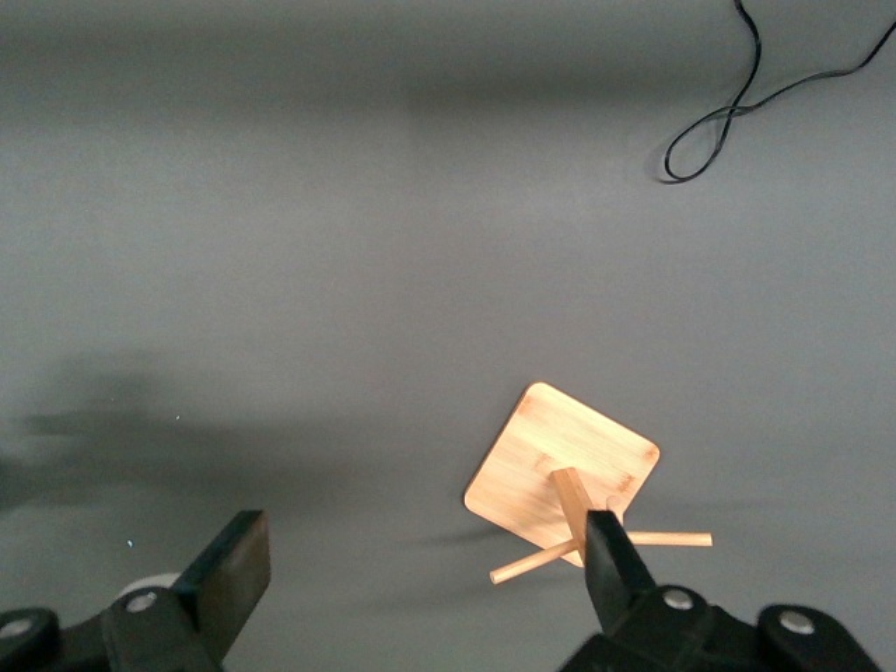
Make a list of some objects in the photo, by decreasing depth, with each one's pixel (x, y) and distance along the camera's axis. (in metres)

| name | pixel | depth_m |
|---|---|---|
| wooden stand | [556, 459] | 0.579 |
| black cable | [735, 109] | 0.538 |

